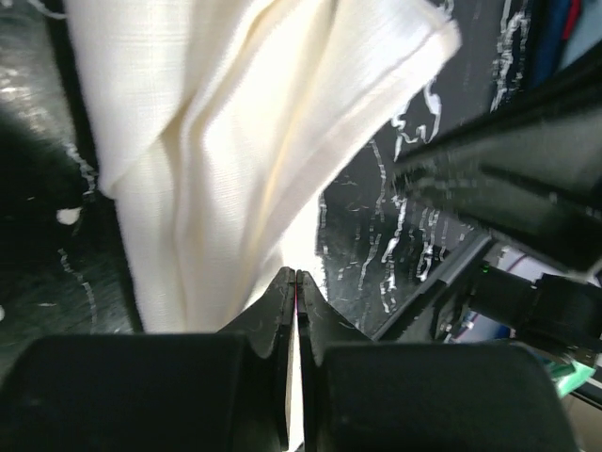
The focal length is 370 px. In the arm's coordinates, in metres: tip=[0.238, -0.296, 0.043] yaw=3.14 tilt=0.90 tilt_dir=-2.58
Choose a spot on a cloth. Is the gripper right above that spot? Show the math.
Cloth: at (229, 107)
Spot straight below the gripper: (245, 249)
Error right in the image ≈ -0.013 m
Error up in the image ≈ 0.065 m
Image right, in the arm's axes = (cos(yaw), sin(yaw)) = (cos(3.14), sin(3.14)) = (-1.000, 0.002)
Image up, in the arm's axes = (-sin(yaw), cos(yaw)) = (-0.002, -1.000)
Move = error right × image right + error up × image up = -0.013 × (-1.000, 0.002) + 0.065 × (-0.002, -1.000) = (0.013, -0.065) m
Target = tip + move = (0.238, -0.296) + (0.013, -0.065) = (0.251, -0.361) m
Length of the move = √(0.013² + (-0.065)²) = 0.066 m
Lined up (within 0.02 m)? 0.066 ≥ 0.02, so no
